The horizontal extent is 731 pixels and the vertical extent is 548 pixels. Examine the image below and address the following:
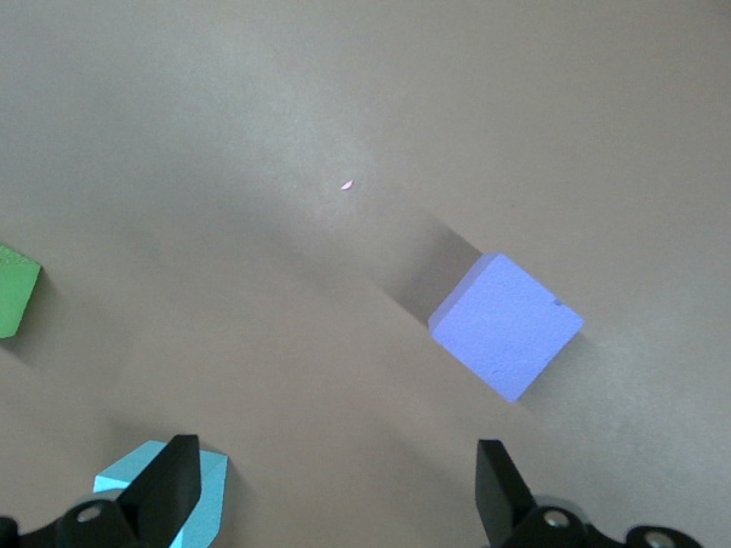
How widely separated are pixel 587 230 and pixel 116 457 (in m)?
0.375

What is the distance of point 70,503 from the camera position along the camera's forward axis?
35.6cm

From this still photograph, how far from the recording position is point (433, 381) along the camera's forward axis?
31.9 centimetres

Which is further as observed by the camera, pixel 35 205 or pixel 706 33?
pixel 35 205

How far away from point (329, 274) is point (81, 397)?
0.213 metres

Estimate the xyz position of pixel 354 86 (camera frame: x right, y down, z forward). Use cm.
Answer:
(-0.7, -12.8, 32.3)

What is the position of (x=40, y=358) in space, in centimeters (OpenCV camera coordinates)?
(-24.9, 6.5, 35.7)

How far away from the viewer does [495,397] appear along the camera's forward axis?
0.314 meters

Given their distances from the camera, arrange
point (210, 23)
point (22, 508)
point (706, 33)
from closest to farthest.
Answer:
point (706, 33)
point (210, 23)
point (22, 508)

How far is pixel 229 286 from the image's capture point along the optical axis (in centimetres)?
33.7

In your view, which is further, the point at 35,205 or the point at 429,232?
the point at 35,205

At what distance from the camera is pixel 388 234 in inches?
12.66

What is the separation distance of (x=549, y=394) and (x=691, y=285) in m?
0.114

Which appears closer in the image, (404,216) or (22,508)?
(404,216)

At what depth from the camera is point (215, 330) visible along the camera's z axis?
339 millimetres

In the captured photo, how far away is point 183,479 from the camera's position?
13.6 cm

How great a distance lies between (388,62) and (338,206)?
4.04 inches

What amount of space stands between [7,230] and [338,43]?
28.7 cm

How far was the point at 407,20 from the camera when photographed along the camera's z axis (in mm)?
318

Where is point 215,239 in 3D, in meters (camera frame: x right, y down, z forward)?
(-0.108, -0.025, 0.338)

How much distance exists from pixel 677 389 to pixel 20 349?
0.473 meters

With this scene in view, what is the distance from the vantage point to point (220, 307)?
33.8 cm

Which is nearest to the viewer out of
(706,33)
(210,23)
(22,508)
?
(706,33)
